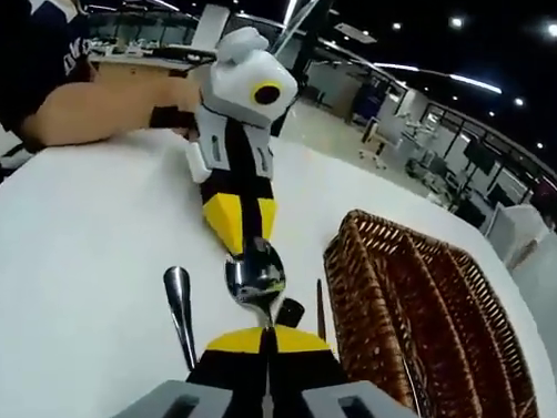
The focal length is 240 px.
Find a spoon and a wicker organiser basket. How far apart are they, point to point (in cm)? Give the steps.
Spoon: pixel (254, 273), depth ≈ 16.6 cm
Wicker organiser basket: pixel (424, 329), depth ≈ 15.4 cm
Gap across the image ≈ 15.8 cm
Depth gap = 16.6 - 15.4 = 1.2 cm
Straight-line distance = sqrt(gap across the image^2 + depth gap^2) = sqrt(15.8^2 + 1.2^2) = 15.8 cm
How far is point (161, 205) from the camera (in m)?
0.210
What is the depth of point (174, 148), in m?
0.309
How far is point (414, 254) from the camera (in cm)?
20.1
